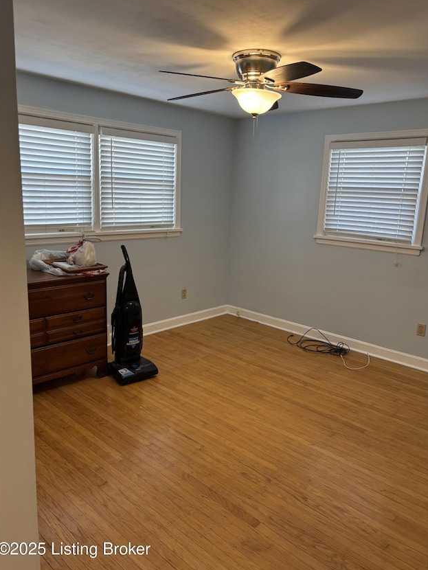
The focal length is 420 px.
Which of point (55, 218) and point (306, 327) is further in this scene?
point (306, 327)

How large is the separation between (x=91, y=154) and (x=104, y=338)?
67.0 inches

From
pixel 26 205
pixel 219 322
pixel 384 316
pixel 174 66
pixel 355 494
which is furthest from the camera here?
pixel 219 322

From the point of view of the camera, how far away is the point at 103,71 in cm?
314

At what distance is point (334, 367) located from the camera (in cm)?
397

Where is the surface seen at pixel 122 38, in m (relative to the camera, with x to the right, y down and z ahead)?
(-0.52, -1.39, 2.39)

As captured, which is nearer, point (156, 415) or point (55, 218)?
point (156, 415)

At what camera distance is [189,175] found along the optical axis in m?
4.79

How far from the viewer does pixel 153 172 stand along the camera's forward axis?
443 centimetres

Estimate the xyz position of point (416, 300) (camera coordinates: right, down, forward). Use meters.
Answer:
(1.89, 0.14, 3.95)

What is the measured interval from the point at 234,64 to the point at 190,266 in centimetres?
255

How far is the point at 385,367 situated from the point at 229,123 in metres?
3.26

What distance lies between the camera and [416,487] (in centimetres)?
237

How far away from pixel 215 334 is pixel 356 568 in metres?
3.05

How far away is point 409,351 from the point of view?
4.06 meters

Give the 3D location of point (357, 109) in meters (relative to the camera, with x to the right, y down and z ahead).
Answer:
(1.39, -1.70, 4.09)

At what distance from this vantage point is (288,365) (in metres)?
3.98

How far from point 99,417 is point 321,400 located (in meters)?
1.69

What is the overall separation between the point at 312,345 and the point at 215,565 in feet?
9.66

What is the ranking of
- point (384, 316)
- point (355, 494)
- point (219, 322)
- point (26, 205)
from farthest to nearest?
point (219, 322) > point (384, 316) > point (26, 205) > point (355, 494)

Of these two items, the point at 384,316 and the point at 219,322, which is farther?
the point at 219,322

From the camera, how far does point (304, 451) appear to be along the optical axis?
2677 mm

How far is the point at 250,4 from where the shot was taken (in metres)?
1.88
